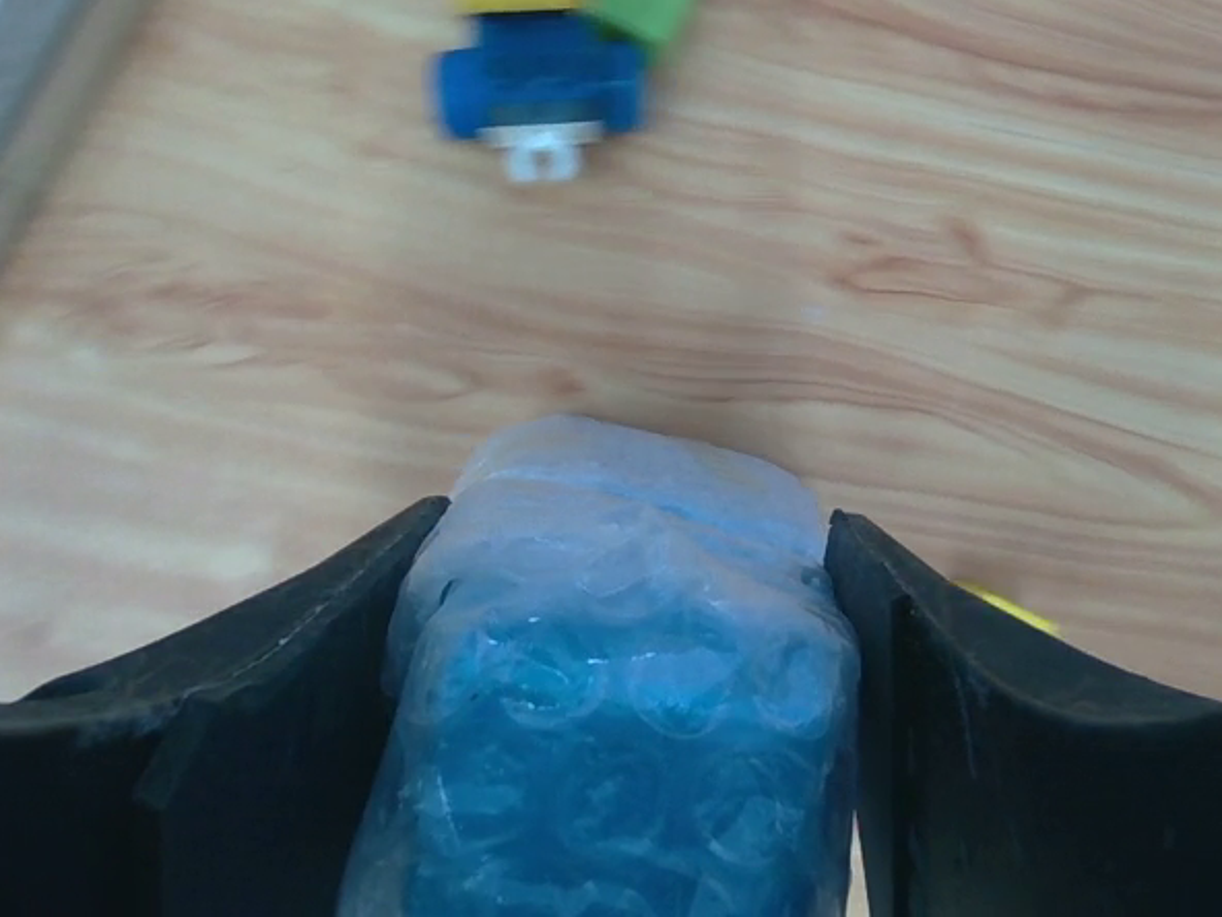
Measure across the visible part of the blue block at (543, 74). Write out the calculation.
Real span ≈ 6.2 cm
Edge pixels: (434, 76), (642, 73)
Span in pixels = √((642 - 434)² + (76 - 73)²) = 208 px
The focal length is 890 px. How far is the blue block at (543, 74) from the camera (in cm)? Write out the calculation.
Depth = focal length · real span / span in pixels = 890 · 6.2 / 208 = 26.5 cm
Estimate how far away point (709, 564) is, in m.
0.11
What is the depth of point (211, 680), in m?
0.07
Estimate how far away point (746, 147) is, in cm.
29.1
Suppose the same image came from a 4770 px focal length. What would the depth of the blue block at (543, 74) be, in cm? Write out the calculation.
Depth = focal length · real span / span in pixels = 4770 · 6.2 / 208 = 142.2 cm
